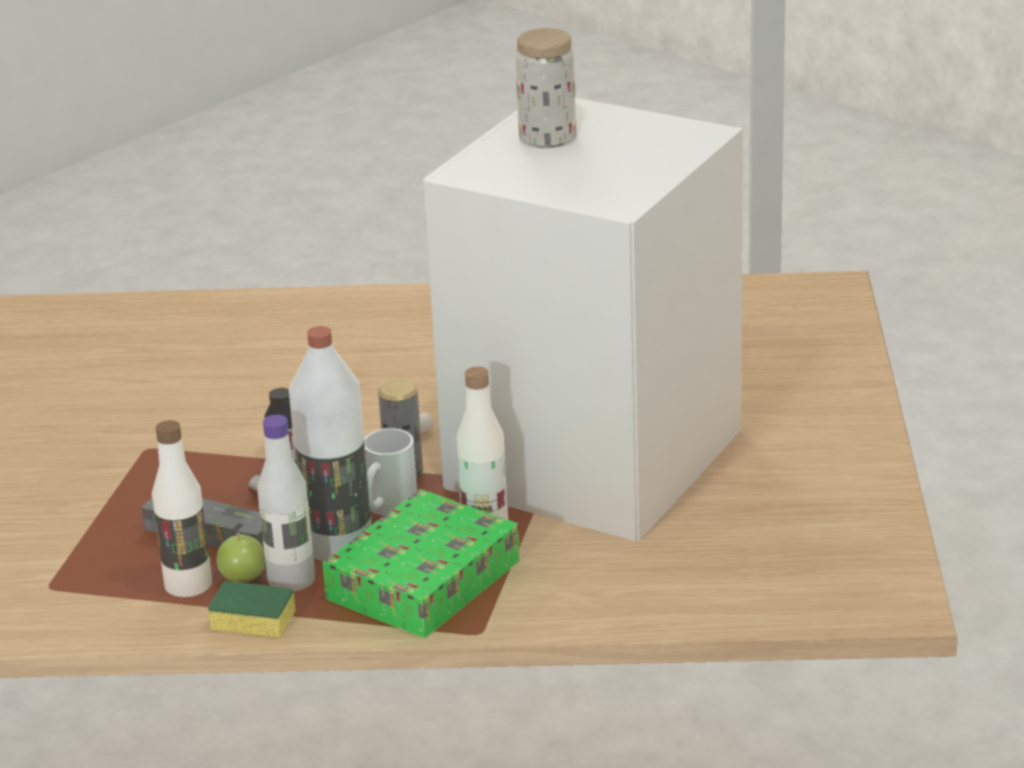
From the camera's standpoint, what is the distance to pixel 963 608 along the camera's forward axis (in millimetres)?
4163

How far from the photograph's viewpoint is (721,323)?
3140mm

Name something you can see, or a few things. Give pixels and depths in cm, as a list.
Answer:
- sponge (251, 609): 290.0 cm

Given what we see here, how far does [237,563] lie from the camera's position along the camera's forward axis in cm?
297.8

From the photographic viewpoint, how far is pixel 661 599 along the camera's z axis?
2.942 m

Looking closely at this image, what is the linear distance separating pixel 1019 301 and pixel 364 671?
1840mm

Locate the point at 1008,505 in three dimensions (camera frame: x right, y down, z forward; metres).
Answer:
(0.926, 0.226, 4.442)

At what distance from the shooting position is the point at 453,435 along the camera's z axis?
10.281ft

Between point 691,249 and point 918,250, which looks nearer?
point 691,249

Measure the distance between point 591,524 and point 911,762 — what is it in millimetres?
993

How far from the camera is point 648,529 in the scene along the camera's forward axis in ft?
10.091

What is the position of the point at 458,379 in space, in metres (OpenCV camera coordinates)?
(-0.069, -0.006, 3.084)

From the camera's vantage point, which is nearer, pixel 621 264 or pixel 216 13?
pixel 621 264

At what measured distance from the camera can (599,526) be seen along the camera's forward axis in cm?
307.7

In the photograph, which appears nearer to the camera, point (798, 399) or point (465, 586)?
point (465, 586)

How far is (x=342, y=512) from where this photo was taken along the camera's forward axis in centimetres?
300.9

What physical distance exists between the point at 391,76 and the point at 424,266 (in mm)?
1143

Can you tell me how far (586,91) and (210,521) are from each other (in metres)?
3.360
